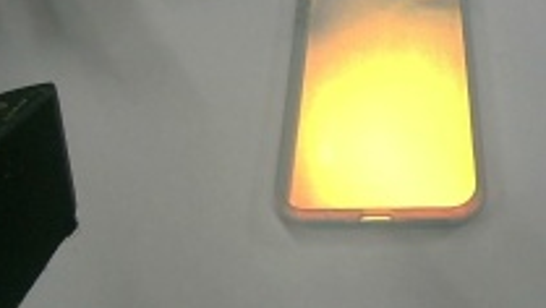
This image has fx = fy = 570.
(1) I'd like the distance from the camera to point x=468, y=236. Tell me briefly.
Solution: 18.7 centimeters from the camera.
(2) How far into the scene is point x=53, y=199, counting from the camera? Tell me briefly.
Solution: I'd say 8.0 centimeters.
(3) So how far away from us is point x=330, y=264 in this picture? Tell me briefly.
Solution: 19.7 centimeters or so.
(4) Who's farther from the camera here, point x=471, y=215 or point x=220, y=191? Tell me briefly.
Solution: I think point x=220, y=191.
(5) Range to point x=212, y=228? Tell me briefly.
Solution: Roughly 21.8 centimeters from the viewpoint.
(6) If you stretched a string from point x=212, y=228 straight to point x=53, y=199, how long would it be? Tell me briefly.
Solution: Best guess: 14.0 centimeters.
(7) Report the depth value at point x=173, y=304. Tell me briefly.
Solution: It's 20.7 centimeters away.
